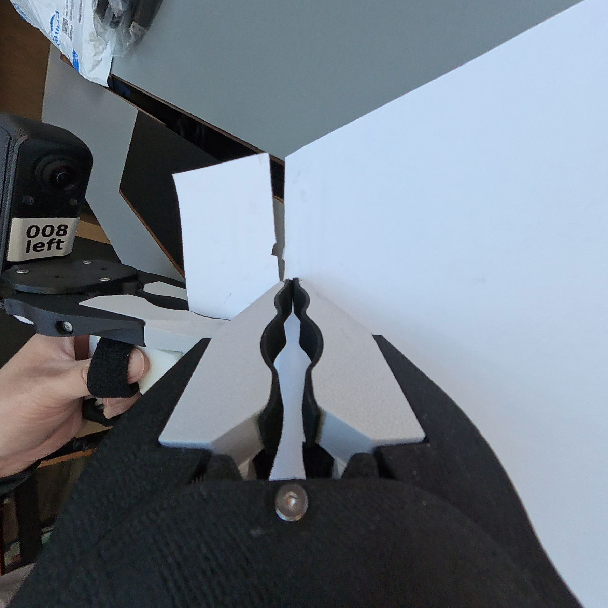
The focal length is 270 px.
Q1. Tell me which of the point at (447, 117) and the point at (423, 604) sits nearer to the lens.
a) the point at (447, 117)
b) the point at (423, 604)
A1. b

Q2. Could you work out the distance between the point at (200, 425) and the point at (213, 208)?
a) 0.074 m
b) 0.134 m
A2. b

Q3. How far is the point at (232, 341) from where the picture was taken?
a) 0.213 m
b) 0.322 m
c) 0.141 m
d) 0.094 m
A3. d

